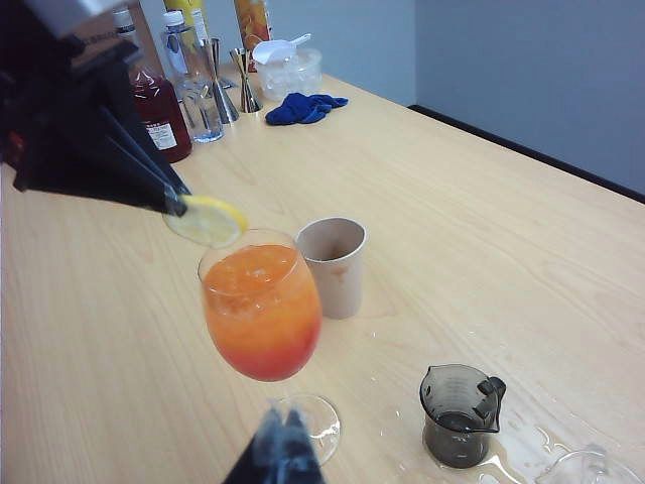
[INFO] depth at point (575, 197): 63.2 centimetres
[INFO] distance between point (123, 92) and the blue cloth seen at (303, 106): 73.2 centimetres
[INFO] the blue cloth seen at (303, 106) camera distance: 96.2 centimetres
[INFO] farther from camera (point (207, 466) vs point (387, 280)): point (387, 280)
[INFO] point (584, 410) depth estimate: 39.2 centimetres
